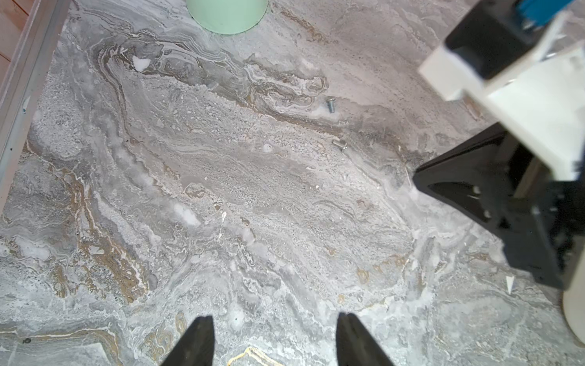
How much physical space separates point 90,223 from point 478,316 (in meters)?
0.423

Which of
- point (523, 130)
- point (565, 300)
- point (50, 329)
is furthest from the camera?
point (565, 300)

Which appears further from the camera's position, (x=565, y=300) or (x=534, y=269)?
(x=565, y=300)

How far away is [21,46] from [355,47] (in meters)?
0.440

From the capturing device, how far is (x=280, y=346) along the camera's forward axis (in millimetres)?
271

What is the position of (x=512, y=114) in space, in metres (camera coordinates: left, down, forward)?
(-0.104, -0.031, 0.132)

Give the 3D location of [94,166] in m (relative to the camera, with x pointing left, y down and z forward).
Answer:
(0.217, -0.017, 0.274)

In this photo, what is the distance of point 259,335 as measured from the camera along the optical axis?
0.884ft

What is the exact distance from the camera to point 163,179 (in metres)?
0.281

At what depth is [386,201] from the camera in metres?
0.308

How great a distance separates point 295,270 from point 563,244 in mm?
202

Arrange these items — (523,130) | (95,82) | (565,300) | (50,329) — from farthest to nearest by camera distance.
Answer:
(565,300)
(95,82)
(50,329)
(523,130)

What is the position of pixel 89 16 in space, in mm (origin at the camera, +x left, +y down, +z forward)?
(247, -190, 299)

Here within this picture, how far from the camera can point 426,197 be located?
1.036ft

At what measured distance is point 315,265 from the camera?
287 millimetres

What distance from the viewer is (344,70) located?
32.9cm

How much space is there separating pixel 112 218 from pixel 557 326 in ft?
1.610

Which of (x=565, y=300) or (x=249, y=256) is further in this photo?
(x=565, y=300)

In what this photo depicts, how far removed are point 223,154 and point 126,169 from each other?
106 mm

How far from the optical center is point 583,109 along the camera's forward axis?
140 millimetres

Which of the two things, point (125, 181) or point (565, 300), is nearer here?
point (125, 181)

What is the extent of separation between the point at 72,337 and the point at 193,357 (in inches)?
10.78

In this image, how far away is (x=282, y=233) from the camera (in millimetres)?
288
